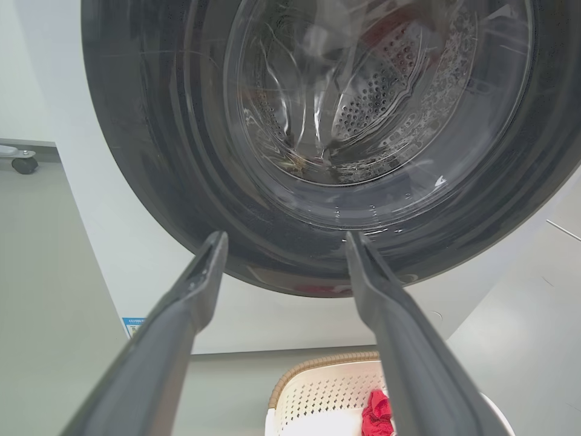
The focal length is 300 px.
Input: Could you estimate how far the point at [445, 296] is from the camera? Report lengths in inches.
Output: 19.3 in
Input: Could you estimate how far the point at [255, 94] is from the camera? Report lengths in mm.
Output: 272 mm
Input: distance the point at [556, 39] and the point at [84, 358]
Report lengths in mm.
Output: 749 mm
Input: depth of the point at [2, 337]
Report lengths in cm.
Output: 48.3 cm
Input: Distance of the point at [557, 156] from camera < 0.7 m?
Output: yes
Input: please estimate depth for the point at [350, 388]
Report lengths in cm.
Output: 46.9 cm
